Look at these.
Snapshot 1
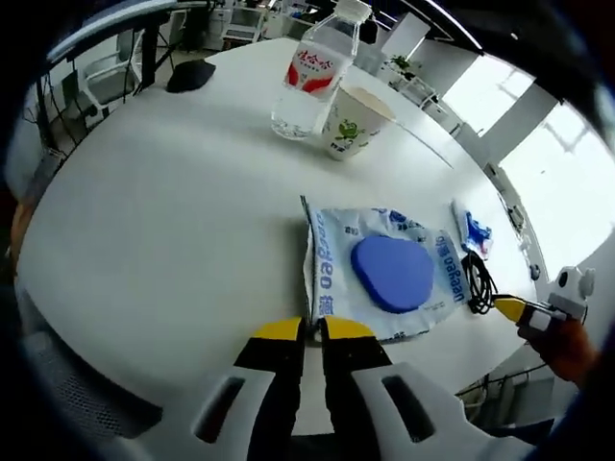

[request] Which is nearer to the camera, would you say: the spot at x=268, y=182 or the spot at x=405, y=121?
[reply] spot at x=268, y=182
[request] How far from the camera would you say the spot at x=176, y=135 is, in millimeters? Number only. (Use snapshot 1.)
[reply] 156
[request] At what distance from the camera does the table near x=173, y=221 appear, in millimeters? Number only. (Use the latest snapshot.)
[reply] 122
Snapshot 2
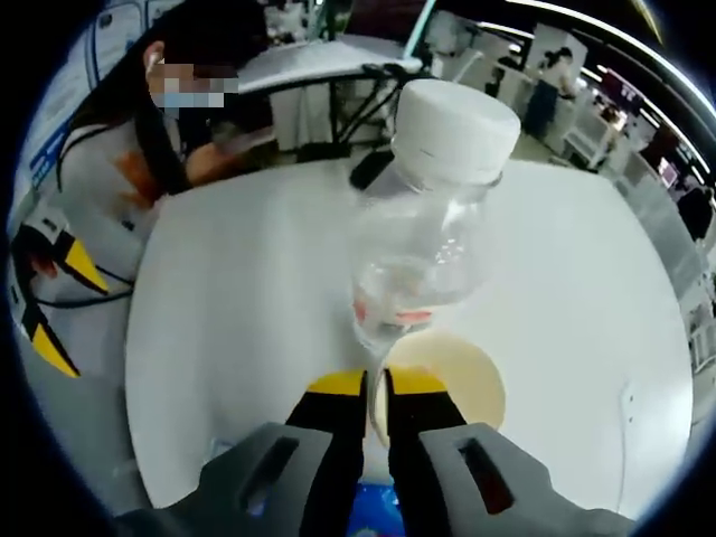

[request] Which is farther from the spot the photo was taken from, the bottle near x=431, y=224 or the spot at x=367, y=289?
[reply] spot at x=367, y=289
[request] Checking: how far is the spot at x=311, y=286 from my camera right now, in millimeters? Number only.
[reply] 205
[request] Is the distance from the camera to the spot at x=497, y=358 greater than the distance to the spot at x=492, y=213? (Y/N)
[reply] N
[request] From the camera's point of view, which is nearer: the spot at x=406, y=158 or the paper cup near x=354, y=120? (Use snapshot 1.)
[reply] paper cup near x=354, y=120
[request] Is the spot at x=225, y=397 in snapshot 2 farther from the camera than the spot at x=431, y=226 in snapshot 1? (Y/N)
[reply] N
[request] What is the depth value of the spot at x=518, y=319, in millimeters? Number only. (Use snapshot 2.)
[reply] 195
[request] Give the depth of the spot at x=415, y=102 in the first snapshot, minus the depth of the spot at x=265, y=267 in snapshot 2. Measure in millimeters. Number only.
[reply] 2342
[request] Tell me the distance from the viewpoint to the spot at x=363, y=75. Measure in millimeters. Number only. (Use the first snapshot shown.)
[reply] 676
